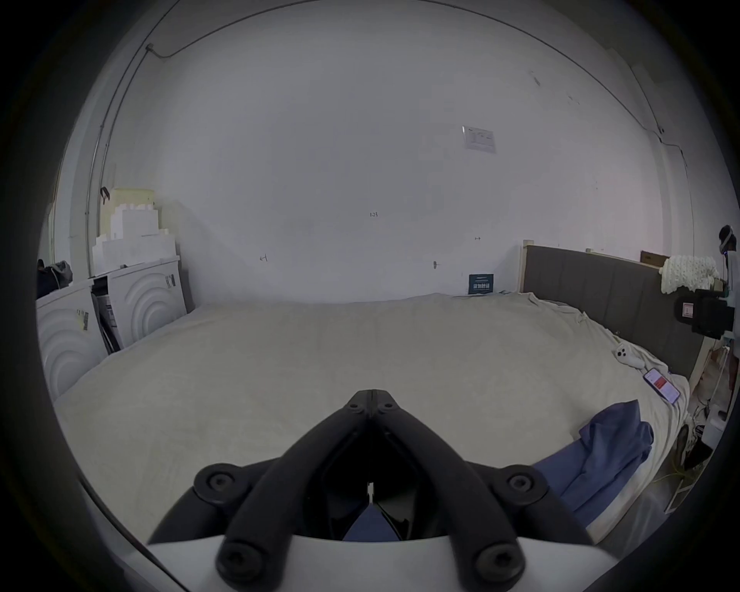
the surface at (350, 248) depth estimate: 1162 mm.
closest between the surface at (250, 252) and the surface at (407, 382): The surface at (407, 382).
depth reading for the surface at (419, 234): 1154 mm.
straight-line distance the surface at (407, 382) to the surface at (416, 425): 441 mm.
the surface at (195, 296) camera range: 1191 mm.
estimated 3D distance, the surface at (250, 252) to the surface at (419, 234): 978 mm.
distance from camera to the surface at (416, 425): 76 mm.
